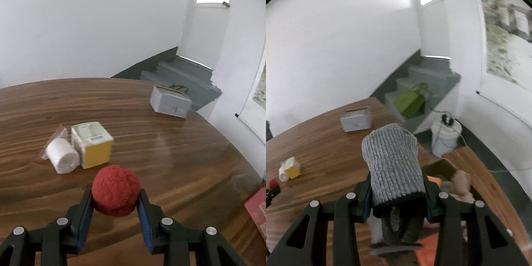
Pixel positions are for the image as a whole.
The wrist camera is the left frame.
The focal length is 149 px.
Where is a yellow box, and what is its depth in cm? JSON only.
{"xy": [95, 146], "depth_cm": 19.5}
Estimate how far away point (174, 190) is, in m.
0.209
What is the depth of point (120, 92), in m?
0.464
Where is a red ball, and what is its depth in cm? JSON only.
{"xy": [116, 193], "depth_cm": 9.9}
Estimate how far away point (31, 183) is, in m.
0.182
